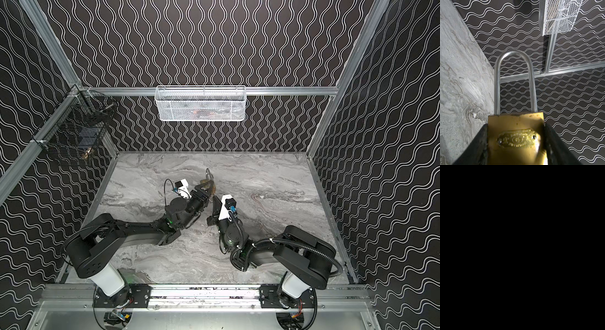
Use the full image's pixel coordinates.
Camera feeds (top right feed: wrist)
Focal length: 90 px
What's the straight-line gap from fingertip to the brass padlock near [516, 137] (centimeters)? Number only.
0.9
